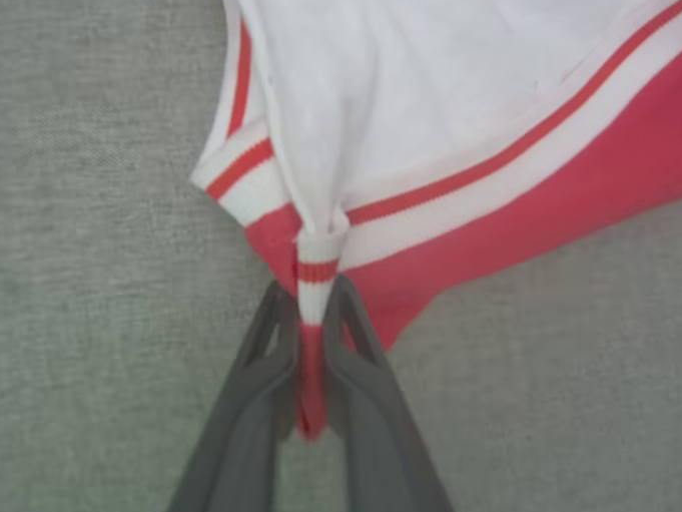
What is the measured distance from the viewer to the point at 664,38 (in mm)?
142

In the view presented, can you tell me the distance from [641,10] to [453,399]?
12.6 centimetres

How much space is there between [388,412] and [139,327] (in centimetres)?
7.1

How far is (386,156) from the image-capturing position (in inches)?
5.04

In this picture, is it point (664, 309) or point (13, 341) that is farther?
point (664, 309)

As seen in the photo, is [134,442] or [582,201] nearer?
[134,442]

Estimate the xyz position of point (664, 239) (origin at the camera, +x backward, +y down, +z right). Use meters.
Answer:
(-0.139, -0.005, 0.091)

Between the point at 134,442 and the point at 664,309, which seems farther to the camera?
the point at 664,309

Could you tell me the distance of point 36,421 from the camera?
10.9cm

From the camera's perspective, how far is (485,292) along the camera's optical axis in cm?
13.0

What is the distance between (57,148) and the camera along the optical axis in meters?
0.120

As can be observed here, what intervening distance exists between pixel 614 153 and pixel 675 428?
0.077 m

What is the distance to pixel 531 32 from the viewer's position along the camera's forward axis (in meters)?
0.141

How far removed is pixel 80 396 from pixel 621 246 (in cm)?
14.4

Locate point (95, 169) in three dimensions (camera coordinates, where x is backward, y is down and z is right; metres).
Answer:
(-0.120, -0.022, -0.061)

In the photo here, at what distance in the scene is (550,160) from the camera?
5.30 inches

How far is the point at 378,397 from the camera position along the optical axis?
7.3 cm

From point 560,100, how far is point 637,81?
2.4cm

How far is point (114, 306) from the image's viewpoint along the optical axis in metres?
0.115

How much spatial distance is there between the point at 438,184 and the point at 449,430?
6.3cm

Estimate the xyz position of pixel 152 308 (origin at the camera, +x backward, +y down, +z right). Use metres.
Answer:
(-0.117, 0.012, -0.045)
